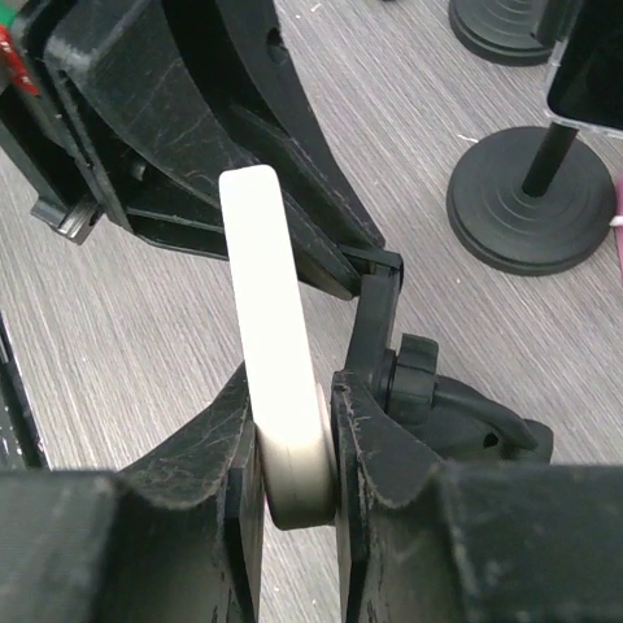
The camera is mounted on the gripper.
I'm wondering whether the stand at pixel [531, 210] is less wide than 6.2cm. no
